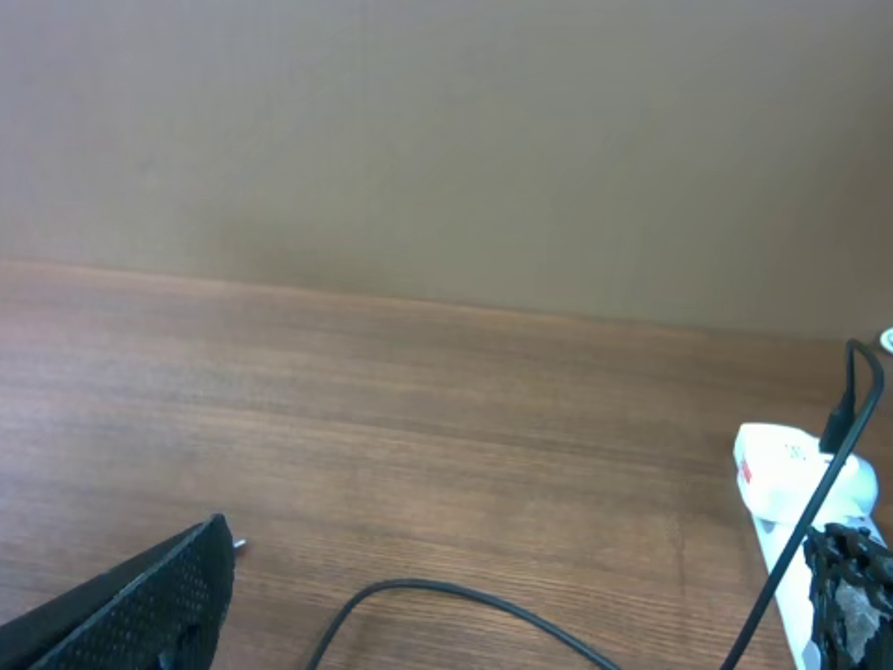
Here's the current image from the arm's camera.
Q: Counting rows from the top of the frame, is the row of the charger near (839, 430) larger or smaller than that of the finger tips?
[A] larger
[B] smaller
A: B
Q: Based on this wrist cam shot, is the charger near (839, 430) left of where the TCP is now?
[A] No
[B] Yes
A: A
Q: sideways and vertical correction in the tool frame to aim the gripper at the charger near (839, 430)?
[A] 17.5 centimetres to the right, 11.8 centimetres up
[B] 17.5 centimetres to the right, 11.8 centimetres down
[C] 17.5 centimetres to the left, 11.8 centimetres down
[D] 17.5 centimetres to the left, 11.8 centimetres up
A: B
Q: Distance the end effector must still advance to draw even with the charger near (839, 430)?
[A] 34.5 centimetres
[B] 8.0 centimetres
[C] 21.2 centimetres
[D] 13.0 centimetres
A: C
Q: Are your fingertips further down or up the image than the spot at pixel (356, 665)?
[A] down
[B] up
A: B
